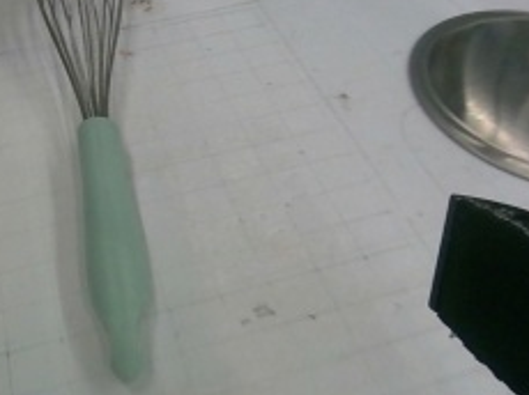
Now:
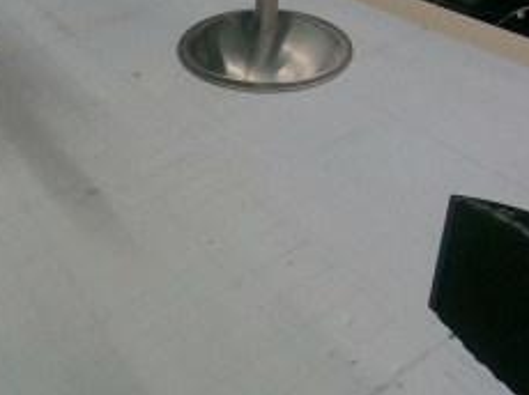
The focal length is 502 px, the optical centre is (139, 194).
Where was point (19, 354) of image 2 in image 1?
out of view
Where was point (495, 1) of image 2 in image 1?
out of view
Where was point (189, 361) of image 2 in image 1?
out of view
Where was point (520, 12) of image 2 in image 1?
out of view
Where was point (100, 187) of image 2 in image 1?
[275, 302]
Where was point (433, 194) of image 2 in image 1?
out of view
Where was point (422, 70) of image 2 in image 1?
out of view
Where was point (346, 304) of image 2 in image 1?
out of view
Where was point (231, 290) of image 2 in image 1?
out of view
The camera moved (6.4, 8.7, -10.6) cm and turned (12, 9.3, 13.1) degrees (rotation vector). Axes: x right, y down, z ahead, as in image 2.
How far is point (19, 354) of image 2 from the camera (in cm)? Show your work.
Match in image 1: out of view, so can't triangulate
Estimated depth ≈ 23.8 cm
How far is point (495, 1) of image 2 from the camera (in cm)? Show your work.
Match in image 1: out of view, so can't triangulate
Estimated depth ≈ 142.4 cm
